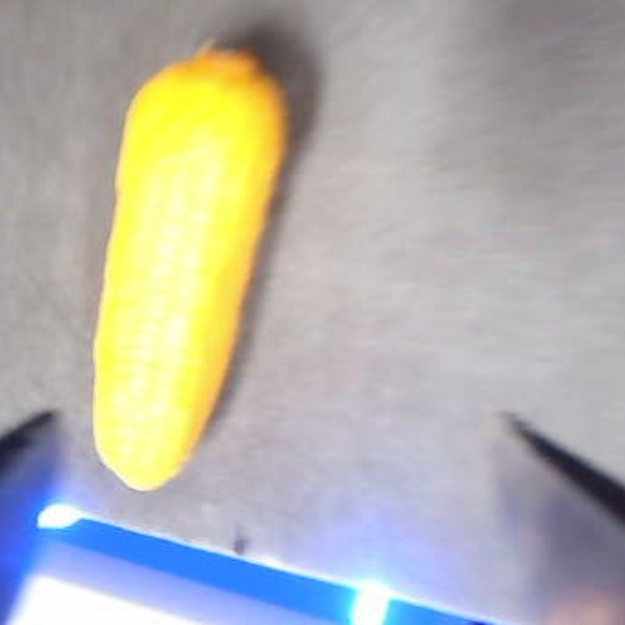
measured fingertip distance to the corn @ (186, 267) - 10.4 cm.
